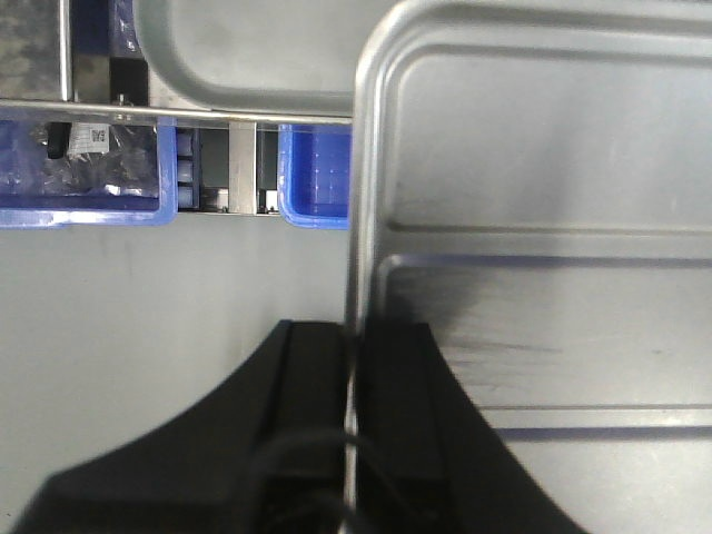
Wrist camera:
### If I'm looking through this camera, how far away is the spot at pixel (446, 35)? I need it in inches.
4.5 inches

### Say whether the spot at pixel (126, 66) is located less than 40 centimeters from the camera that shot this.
yes

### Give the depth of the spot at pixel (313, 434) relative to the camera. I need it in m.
0.077 meters

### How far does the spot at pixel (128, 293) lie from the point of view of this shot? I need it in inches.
36.2 inches

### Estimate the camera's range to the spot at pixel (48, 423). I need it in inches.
36.3 inches

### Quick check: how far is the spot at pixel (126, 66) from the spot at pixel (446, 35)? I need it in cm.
16.3 centimeters

